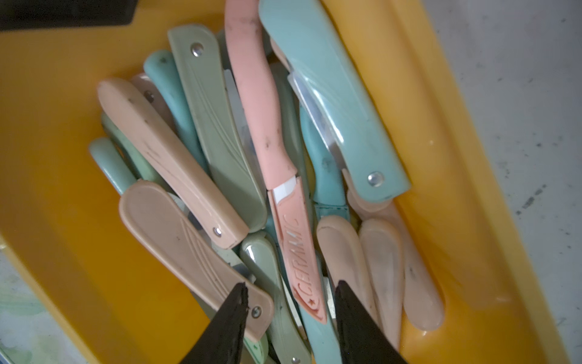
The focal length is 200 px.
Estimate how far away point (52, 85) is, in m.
0.091
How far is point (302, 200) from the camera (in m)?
0.110
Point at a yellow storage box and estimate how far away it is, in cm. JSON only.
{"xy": [130, 315], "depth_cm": 10.5}
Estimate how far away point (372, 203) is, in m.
0.094
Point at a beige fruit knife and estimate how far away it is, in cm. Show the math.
Pixel: (154, 219)
Edge pixels: (126, 190), (265, 330)
Apparent span = sqrt((265 - 126)^2 + (330 - 190)^2) = 197 px
Real span: about 10.0 cm
Depth = focal length * real span / apparent span = 200 * 10.0 / 197 = 10.2 cm
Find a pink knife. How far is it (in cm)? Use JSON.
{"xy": [253, 77], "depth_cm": 9.7}
